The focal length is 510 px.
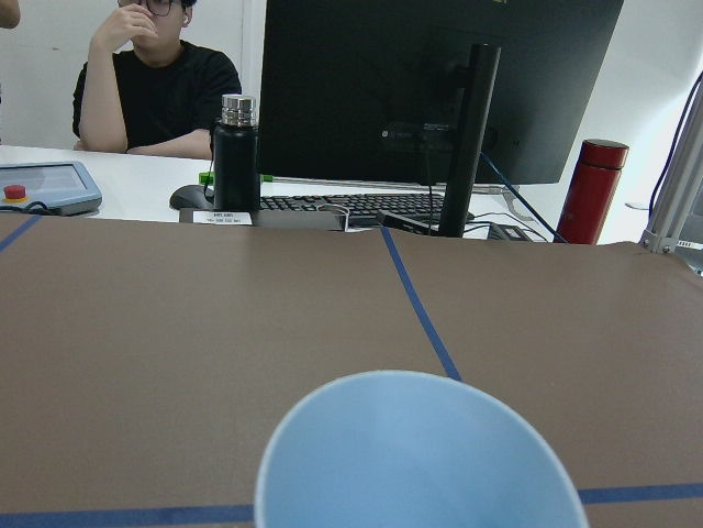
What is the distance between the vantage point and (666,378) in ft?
1.346

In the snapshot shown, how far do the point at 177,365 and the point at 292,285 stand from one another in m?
0.152

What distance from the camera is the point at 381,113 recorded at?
696mm

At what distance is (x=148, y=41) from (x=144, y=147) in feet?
0.815

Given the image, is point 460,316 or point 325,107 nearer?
point 460,316

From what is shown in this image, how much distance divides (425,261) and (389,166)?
0.719 feet

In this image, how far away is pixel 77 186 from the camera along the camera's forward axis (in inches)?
34.91

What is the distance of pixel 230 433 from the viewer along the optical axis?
11.87 inches

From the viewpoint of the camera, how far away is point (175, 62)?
1.264 metres

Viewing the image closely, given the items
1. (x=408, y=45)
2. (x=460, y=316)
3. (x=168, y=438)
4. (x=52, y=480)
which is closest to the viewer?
(x=52, y=480)

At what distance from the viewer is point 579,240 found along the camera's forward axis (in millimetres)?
761

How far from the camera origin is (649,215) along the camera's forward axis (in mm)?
682

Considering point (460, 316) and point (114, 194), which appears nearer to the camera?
point (460, 316)

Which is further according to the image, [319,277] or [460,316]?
[319,277]

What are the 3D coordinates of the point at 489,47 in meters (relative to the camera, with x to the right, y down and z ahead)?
(0.167, -0.260, 0.615)

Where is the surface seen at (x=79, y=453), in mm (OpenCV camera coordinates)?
(-148, 104, 275)

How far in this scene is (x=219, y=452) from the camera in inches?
11.33

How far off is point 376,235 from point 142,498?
41.8 cm

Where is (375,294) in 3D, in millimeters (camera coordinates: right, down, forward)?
(22, 31, 485)

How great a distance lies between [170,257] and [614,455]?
0.412 meters

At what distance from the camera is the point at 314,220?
0.742 metres

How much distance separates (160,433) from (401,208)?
748mm

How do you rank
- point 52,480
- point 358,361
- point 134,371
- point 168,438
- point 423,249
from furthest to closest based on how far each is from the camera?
point 423,249, point 358,361, point 134,371, point 168,438, point 52,480
